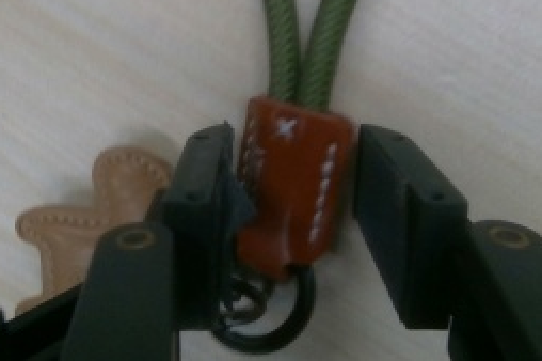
If a robot asked for the item further right, in the camera's view, chose wrongly, which did it take, the orange tag at (295, 139) or the tan leather charm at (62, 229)? the tan leather charm
Pulling a blind down over this picture from the top, which disappears first: the tan leather charm or the orange tag at (295, 139)? the orange tag
In a mirror-image copy of this photo, is the orange tag at (295, 139) to the left or right of the tan leather charm? left
